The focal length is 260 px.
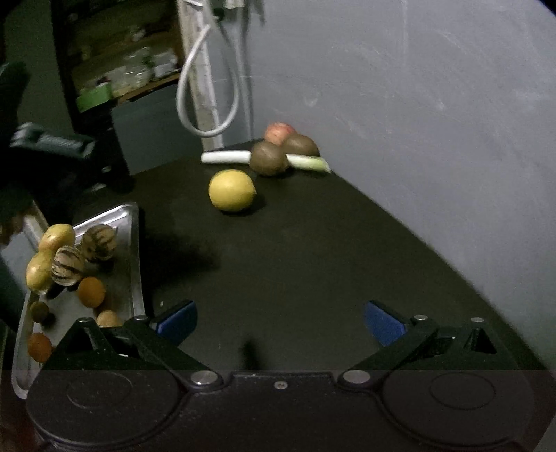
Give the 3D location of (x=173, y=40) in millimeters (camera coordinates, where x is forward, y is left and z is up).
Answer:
(1364, 789, 1450)

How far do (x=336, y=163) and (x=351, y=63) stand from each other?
168mm

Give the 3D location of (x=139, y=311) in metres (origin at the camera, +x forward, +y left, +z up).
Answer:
(0.214, 0.134, -0.068)

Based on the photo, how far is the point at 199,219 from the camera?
342 mm

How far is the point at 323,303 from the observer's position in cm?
22.7

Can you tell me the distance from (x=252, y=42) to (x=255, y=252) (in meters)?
0.551

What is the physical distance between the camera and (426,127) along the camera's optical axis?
0.723 ft

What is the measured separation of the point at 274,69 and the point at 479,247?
0.506 meters

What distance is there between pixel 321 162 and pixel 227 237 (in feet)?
0.660

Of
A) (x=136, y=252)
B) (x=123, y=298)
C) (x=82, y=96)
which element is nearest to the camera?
(x=123, y=298)

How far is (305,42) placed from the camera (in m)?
0.337

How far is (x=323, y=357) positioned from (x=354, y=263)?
10.9 centimetres

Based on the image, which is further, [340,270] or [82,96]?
[82,96]

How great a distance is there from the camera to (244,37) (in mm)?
539

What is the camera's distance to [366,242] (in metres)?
0.282

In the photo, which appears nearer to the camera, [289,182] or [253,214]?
[253,214]

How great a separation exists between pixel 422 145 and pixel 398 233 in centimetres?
10.8

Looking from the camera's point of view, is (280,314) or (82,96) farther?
(82,96)

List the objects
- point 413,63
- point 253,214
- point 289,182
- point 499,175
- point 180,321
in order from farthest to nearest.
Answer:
point 289,182 → point 253,214 → point 413,63 → point 499,175 → point 180,321

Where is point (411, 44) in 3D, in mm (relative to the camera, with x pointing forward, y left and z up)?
(183, -132, 197)

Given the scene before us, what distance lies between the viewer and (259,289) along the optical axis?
9.66 inches

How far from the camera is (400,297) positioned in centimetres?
22.2

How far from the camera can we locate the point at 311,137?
0.447 meters
